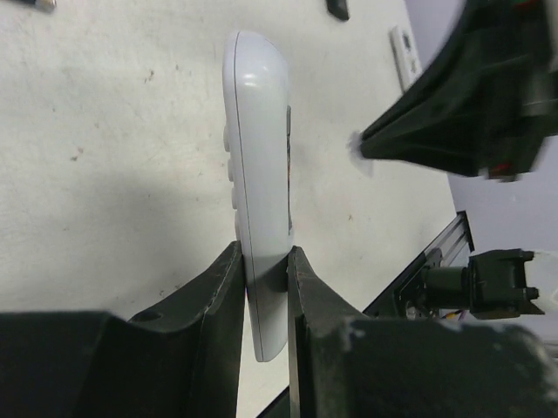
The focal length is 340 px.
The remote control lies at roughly 9.9 cm from the camera.
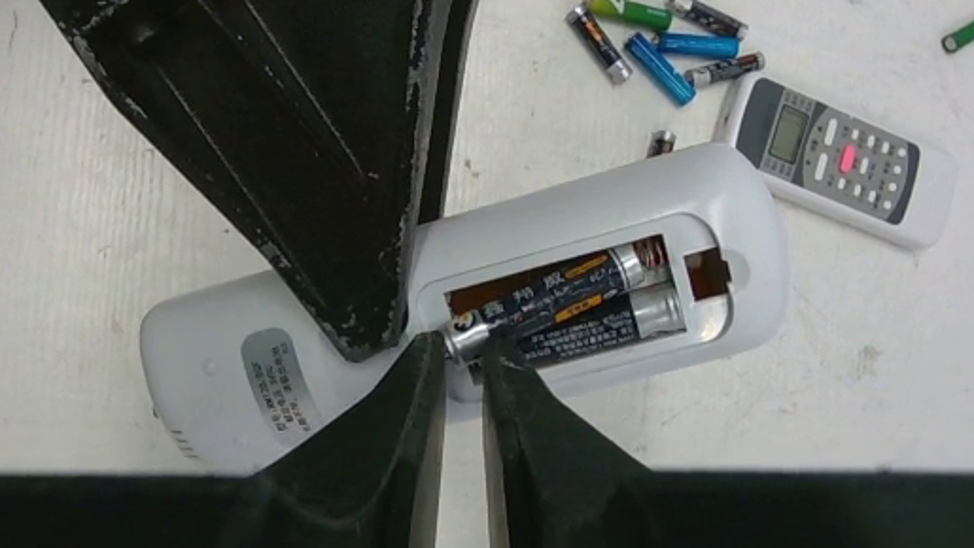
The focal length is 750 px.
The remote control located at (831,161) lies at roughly 37.4 cm from the camera.
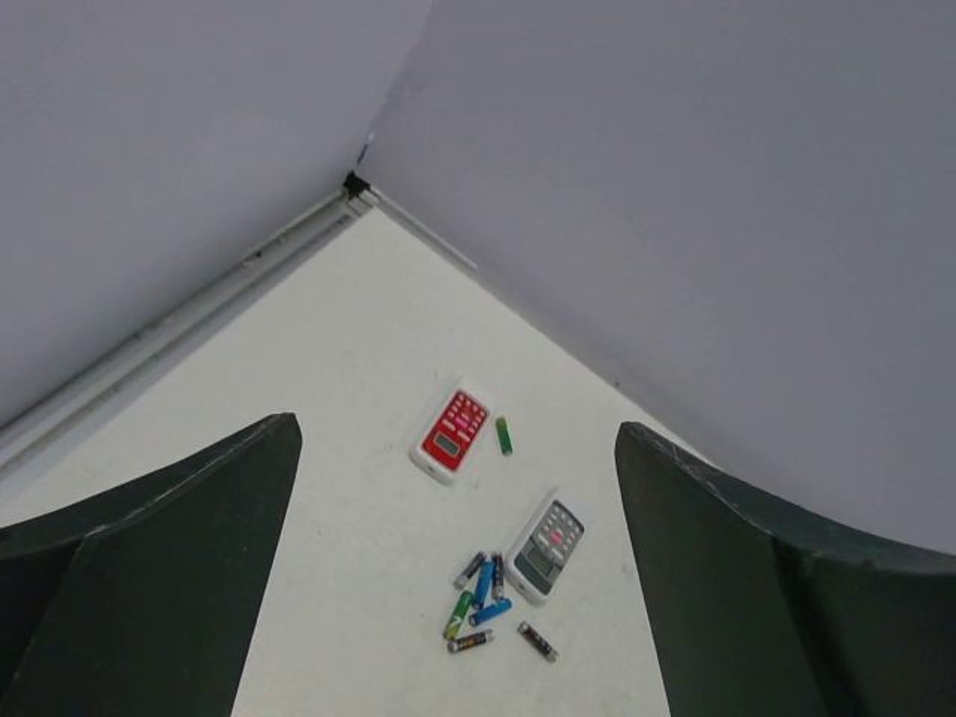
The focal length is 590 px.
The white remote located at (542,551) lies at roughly 56.6 cm from the camera.
